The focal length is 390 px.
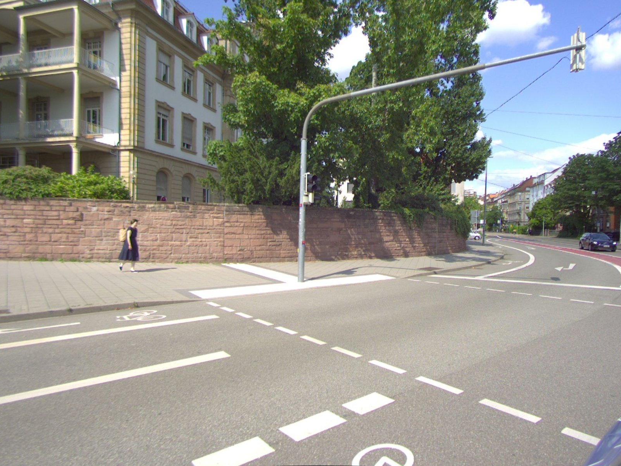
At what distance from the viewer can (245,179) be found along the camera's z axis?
1576cm

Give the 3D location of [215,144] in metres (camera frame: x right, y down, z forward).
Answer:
(-4.15, -3.71, 16.90)

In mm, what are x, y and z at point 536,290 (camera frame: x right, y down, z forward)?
(6094, 1489, 10226)

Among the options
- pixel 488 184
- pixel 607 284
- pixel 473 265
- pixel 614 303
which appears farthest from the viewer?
pixel 488 184

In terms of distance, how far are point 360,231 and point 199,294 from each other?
10.4 meters

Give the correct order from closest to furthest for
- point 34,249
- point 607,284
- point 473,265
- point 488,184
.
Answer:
point 607,284 < point 34,249 < point 473,265 < point 488,184

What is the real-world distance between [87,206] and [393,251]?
44.8ft

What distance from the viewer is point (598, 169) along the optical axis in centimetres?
5967

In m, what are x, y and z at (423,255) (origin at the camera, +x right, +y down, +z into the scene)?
(6.27, 1.20, 21.19)

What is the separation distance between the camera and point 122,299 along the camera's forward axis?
26.3 feet

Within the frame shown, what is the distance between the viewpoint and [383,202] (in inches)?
989

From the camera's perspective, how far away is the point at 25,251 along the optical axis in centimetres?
1412

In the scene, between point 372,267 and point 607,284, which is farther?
point 372,267

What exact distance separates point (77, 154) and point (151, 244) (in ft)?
56.5

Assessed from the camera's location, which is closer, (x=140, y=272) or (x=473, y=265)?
(x=140, y=272)

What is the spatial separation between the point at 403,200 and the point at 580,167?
6349 cm

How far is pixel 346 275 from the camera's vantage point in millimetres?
13073

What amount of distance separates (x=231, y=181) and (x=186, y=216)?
2190 millimetres

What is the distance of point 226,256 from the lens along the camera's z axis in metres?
15.5

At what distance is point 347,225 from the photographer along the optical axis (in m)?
17.8

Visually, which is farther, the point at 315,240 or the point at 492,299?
the point at 315,240

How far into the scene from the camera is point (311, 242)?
16.9 metres

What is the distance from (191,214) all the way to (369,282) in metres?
7.47
